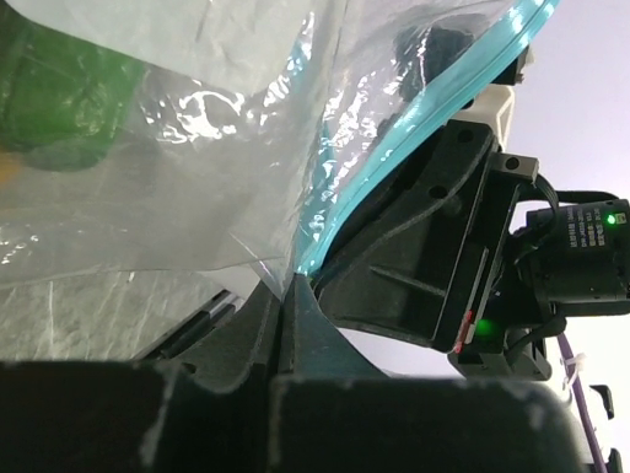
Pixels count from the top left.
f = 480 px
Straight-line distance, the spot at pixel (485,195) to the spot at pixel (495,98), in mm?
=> About 53 mm apart.
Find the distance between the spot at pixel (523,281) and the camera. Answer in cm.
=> Looks like 27.8 cm.
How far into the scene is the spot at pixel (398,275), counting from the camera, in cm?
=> About 19.3 cm from the camera.
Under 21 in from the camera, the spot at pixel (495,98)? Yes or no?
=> Yes
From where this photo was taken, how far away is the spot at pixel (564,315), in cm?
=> Around 28.7 cm.
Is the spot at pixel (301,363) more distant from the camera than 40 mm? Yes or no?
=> Yes
